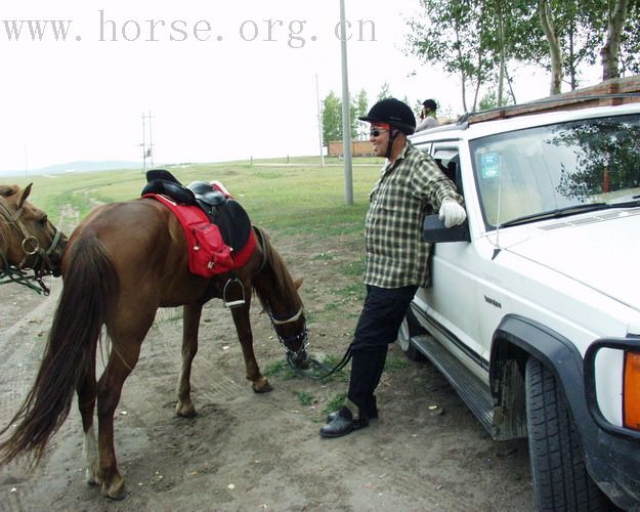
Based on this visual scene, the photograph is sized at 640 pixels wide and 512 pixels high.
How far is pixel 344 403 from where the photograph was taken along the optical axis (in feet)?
12.7

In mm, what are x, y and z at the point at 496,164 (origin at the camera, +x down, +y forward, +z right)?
(-552, 3328, 1061)

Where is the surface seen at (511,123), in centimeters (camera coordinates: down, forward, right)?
(-84, 349, 121)

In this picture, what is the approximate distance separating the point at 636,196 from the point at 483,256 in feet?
3.15

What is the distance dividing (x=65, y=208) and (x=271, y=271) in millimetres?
21125

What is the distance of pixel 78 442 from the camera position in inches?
155

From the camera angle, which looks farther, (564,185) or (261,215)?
(261,215)

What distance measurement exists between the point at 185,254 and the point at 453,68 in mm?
18520

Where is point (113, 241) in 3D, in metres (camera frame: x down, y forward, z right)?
(-0.09, 3.30, -1.24)

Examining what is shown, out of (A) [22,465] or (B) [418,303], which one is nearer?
(A) [22,465]

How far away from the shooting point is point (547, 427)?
7.57 feet

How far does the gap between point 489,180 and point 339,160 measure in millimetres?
60249

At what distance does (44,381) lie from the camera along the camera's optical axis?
3043 millimetres

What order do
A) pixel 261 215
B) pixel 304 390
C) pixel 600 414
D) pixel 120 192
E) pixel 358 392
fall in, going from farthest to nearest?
pixel 120 192, pixel 261 215, pixel 304 390, pixel 358 392, pixel 600 414

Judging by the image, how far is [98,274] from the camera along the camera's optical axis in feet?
10.3

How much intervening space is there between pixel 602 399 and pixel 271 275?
10.5 ft

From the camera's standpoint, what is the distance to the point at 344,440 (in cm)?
369

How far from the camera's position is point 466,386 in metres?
3.36

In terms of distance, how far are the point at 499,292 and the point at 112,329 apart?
221cm

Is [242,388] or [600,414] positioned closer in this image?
[600,414]

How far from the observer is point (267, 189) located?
84.5 ft

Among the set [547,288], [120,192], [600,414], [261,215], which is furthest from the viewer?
[120,192]

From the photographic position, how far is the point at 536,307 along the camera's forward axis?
7.85 feet
